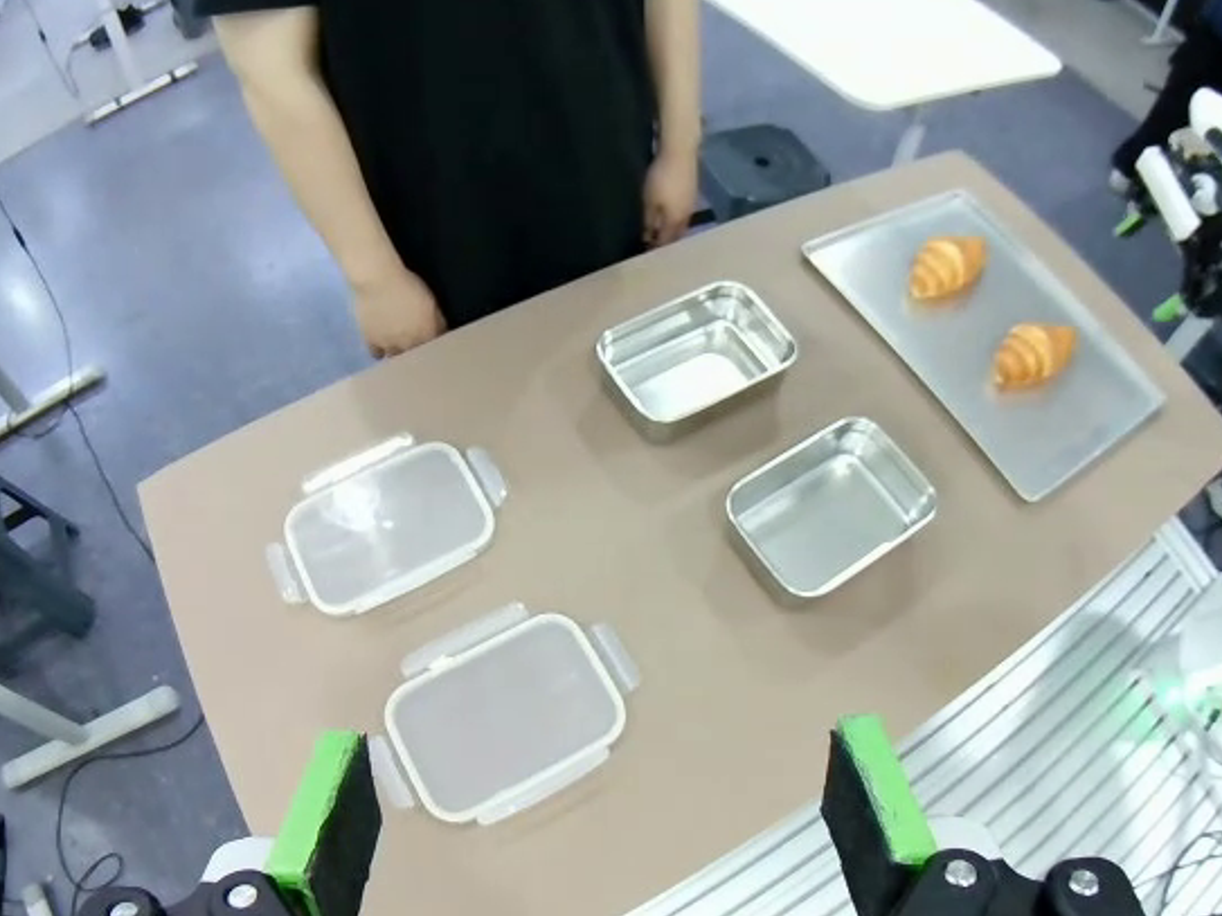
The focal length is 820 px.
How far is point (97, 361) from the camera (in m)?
1.962
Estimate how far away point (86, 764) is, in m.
1.497
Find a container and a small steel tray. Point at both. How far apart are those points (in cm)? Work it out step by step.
Container: pixel (394, 516), depth ≈ 76.0 cm
Small steel tray: pixel (845, 496), depth ≈ 77.6 cm
Gap in the image plane ≈ 43.5 cm
Depth gap = 77.6 - 76.0 = 1.6 cm
Straight-line distance = sqrt(gap in the image plane^2 + depth gap^2) = sqrt(43.5^2 + 1.6^2) = 43.5 cm
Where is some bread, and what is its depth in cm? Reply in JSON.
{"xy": [950, 264], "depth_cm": 88.0}
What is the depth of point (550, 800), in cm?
64.4
